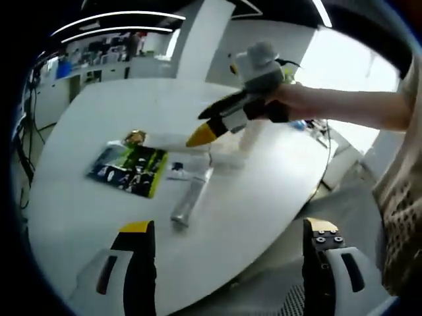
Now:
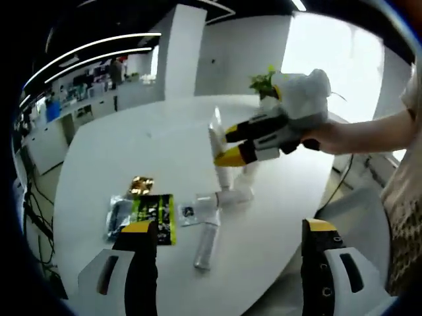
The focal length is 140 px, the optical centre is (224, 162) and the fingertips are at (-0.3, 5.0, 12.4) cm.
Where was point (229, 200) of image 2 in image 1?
[222, 161]
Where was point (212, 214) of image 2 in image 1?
[202, 172]
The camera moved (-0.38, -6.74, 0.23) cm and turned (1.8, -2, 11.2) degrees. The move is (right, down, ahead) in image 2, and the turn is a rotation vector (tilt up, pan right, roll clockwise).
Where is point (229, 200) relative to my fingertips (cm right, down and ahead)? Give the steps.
Same point in image 1: (222, 161)
Lens distortion: small
Corrected for the turn = (222, 161) rotated by (-1.8, 2, -11.2) degrees = (227, 165)
Shift in y = 165 − 200 = -35 px
Pixels from centre = 165 − 162 = 3 px
Depth = (focal length × move down − pixels from centre × move ahead) ÷ shift = (140 × (-6.74) − 3 × 0.23) ÷ (-35) = (-943.6 − 0.69) ÷ (-35) = -944.29 ÷ (-35) = 27.0 cm
Right of the camera ≈ 1.0 cm
Down from the camera ≈ 7.6 cm
From the fingertips = (right, down, depth) − fingertips = (1.0, 7.6, 27.0) − (-0.3, 5.0, 12.4) = (1.3, 2.6, 14.6) cm
Is that point where the fingertips would close? no
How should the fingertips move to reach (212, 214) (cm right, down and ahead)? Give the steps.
Same point in image 1: (202, 172)
Lens distortion: too large to triangulate
Depth ≈ 24.2 cm
Right of the camera ≈ -2.1 cm
Down from the camera ≈ 9.6 cm
From the fingertips = (right, down, depth) − fingertips = (-2.1, 9.6, 24.2) − (-0.3, 5.0, 12.4) = (-1.8, 4.6, 11.8) cm
Is that point where the fingertips would close? no
